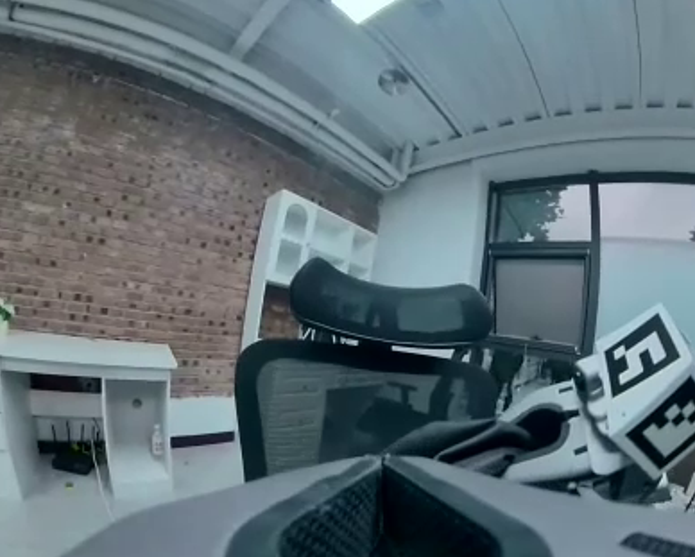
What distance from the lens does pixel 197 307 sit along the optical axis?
1790 millimetres

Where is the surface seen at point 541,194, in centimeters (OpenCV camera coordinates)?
(168.9, -81.6, 205.3)

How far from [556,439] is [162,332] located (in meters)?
2.038

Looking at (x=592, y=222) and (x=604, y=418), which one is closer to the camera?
(x=604, y=418)

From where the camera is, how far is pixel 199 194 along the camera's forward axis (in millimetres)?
1807

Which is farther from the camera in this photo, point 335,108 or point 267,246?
point 335,108

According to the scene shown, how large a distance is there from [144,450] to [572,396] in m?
2.035

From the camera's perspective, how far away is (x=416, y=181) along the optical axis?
8.861ft

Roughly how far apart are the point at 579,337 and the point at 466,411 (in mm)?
1808

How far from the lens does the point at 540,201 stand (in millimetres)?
2062

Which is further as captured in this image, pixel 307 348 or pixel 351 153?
pixel 351 153

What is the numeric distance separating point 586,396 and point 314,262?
0.411m

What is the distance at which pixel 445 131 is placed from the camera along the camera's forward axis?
7.527 ft

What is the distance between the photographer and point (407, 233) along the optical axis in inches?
103.77

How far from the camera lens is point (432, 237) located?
2.425m

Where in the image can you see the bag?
(493,436)

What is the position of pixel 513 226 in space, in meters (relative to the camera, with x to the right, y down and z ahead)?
(1.488, -0.522, 2.218)

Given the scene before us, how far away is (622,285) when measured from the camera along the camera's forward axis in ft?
4.668
